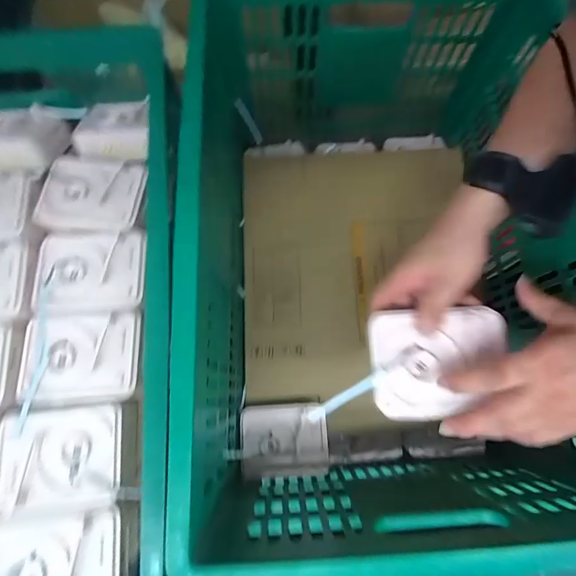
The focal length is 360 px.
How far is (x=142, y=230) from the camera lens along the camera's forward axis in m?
0.449

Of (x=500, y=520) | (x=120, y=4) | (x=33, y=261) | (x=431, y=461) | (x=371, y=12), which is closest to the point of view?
(x=500, y=520)

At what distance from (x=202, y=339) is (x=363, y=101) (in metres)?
0.509

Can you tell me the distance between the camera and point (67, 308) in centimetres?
41.9

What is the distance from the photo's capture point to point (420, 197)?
2.602 feet

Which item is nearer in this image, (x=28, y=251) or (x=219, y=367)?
(x=28, y=251)

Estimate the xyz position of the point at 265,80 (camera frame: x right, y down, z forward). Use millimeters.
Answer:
(-37, -356, 611)

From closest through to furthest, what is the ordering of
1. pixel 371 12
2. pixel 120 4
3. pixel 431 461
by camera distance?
pixel 371 12 → pixel 431 461 → pixel 120 4

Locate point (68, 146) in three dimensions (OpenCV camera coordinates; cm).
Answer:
(-30.5, -19.8, 51.0)

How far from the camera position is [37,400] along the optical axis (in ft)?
1.292

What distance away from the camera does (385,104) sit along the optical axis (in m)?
0.654

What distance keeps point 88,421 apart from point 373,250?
494 mm

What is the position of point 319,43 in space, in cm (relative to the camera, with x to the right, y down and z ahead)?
(5.1, -37.9, 54.6)

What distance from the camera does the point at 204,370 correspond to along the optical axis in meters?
0.532

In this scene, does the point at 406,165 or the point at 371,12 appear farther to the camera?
the point at 406,165

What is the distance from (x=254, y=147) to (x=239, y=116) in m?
0.066

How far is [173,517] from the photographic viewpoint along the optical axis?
0.321m

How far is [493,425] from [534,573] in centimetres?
20.1

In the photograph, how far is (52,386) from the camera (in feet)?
1.300

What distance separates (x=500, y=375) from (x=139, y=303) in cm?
37.6

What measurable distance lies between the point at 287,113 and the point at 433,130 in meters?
0.299

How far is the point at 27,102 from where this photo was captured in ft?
1.771

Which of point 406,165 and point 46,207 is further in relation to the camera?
point 406,165
